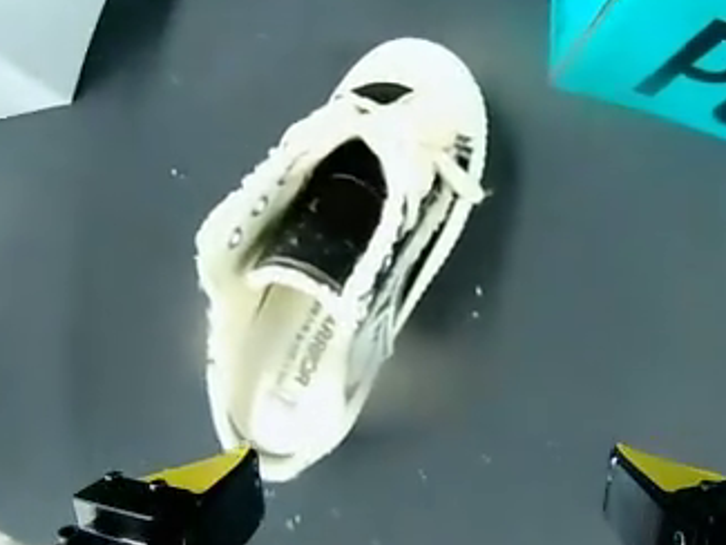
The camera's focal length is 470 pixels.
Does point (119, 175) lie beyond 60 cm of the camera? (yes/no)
no

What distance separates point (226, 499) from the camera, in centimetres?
9.0 cm

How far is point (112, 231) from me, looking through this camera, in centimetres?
30.3 cm

